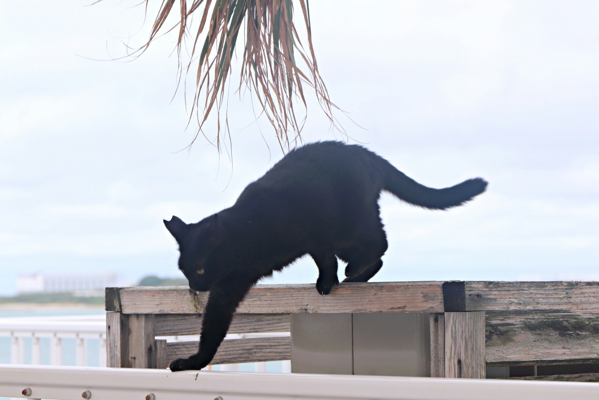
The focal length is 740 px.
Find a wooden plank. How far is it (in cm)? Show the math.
Location: (292, 298)
Opposite edges: (121, 301), (442, 298)
Size in the image = √((442 - 121)² + (301 - 298)²) = 321 px
Physical size ≈ 75.2 cm
Depth = focal length · physical size / size in the image = 740 · 75.2 / 321 = 173.4 cm
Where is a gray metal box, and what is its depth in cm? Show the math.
Location: (360, 343)
Opposite edges: (291, 342), (429, 345)
Size in the image = √((429 - 291)² + (345 - 342)²) = 138 px
Physical size ≈ 32.0 cm
Depth = focal length · physical size / size in the image = 740 · 32.0 / 138 = 171.6 cm
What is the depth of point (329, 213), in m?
1.76
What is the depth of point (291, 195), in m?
1.79
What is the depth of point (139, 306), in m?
1.90
